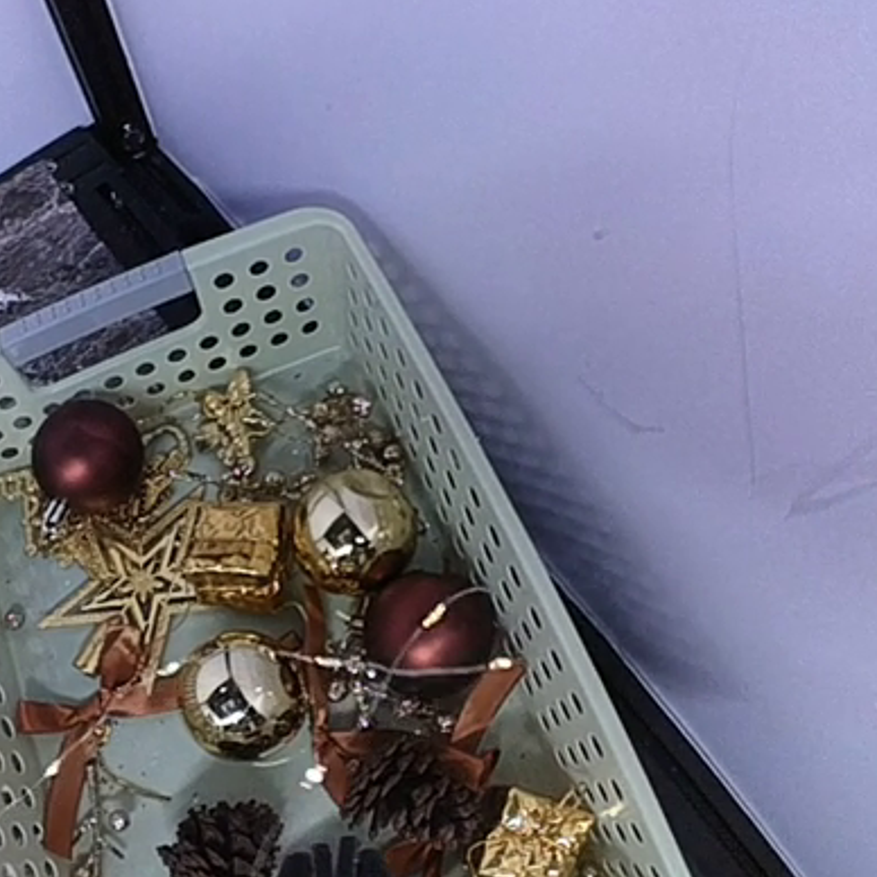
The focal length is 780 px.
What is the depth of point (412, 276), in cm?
29.6
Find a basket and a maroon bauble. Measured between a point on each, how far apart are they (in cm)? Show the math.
Basket: at (297, 301), depth ~ 32.2 cm
Maroon bauble: at (87, 441), depth ~ 29.9 cm
Difference across the image ~ 10.3 cm
Depth difference = 32.2 - 29.9 = 2.3 cm
Straight-line distance = sqrt(difference across the image**2 + depth difference**2) = sqrt(10.3**2 + 2.3**2) = 10.6 cm
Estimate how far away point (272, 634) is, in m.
0.306
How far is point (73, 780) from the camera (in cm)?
28.8
